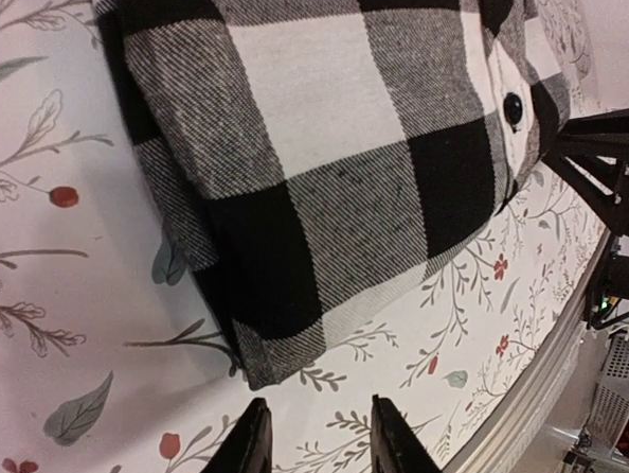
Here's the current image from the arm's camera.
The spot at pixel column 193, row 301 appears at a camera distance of 102 mm.
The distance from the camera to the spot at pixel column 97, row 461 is 86 mm.
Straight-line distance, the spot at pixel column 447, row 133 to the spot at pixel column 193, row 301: 94 mm.
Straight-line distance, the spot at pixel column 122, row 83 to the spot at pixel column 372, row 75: 68 mm.
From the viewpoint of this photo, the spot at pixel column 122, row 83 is 81 mm away.
